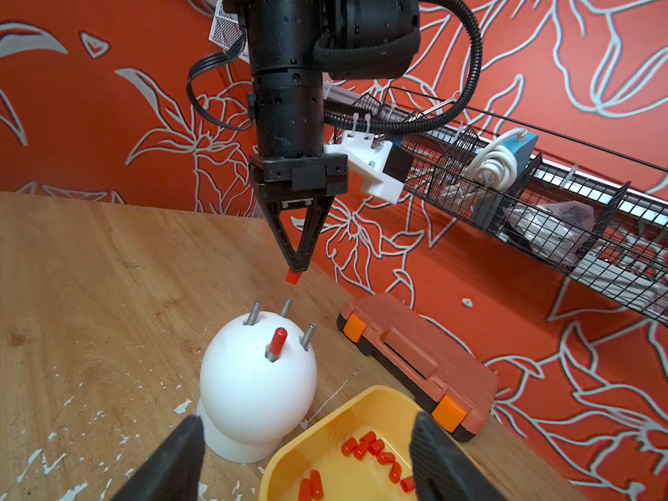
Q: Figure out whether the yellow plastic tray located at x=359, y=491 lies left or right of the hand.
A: right
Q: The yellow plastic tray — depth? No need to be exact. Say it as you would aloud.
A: three hundred fifteen millimetres
